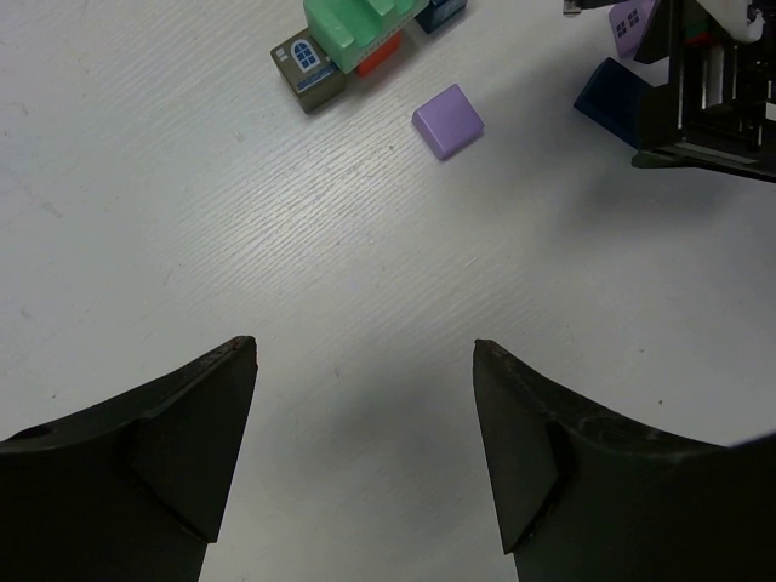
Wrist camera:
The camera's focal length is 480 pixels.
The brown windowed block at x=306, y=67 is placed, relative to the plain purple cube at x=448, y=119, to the left in this shot.
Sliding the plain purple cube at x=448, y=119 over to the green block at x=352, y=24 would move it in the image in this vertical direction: up.
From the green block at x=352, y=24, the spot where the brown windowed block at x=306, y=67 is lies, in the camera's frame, 1.0 inches left, 0.4 inches down and 0.9 inches forward.
